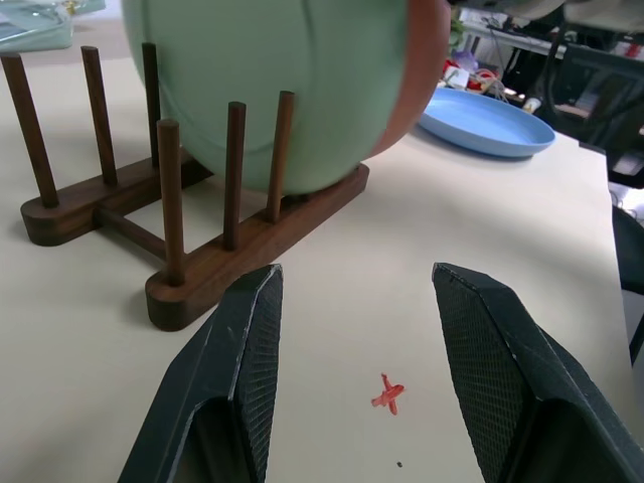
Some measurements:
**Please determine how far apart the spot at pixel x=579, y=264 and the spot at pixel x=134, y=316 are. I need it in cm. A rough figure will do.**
Estimated: 32 centimetres.

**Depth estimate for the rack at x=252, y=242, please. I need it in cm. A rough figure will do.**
Roughly 24 centimetres from the viewpoint.

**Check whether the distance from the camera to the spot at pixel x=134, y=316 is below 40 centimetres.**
Yes.

